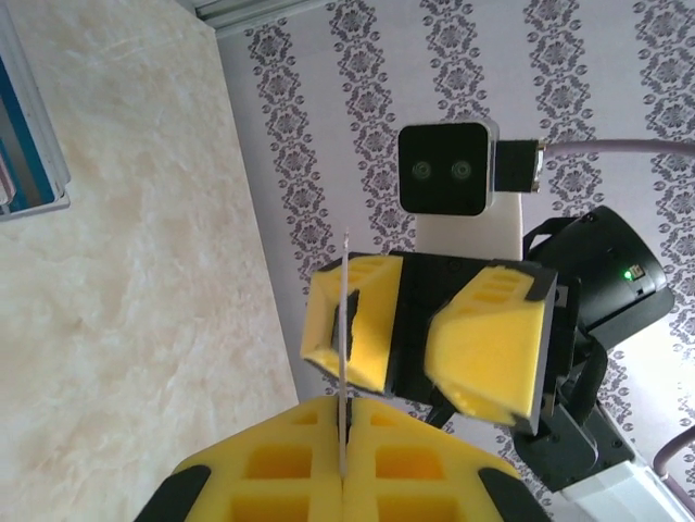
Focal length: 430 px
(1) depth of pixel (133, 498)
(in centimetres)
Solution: Somewhere near 32.6 cm.
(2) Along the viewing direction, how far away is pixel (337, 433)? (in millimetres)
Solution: Pixel (337, 433) sits about 74 mm away.
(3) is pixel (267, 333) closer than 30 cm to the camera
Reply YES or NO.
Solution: NO
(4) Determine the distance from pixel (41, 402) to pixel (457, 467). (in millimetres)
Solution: 296 mm
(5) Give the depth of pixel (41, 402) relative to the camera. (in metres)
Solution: It's roughly 0.267 m from the lens.
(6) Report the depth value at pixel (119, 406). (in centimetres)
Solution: Its depth is about 33.0 cm.
